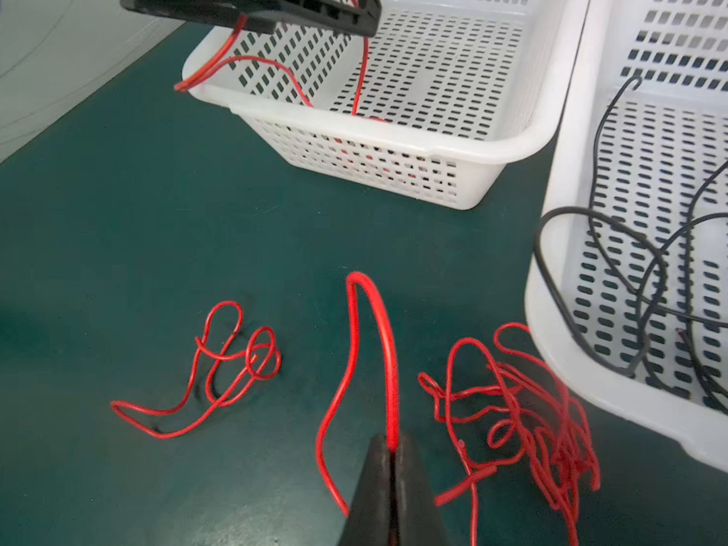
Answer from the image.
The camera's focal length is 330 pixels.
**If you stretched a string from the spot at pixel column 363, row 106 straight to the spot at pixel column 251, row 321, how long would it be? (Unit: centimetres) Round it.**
Approx. 24 cm.

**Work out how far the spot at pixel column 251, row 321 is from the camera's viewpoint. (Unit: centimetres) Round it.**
Approx. 27 cm.

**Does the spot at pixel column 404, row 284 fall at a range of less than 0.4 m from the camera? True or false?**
True.

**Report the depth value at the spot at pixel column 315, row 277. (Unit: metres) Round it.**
Approx. 0.28 m.

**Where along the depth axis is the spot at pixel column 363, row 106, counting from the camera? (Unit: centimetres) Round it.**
Approx. 35 cm.

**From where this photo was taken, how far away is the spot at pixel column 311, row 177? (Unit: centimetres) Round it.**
Approx. 33 cm.

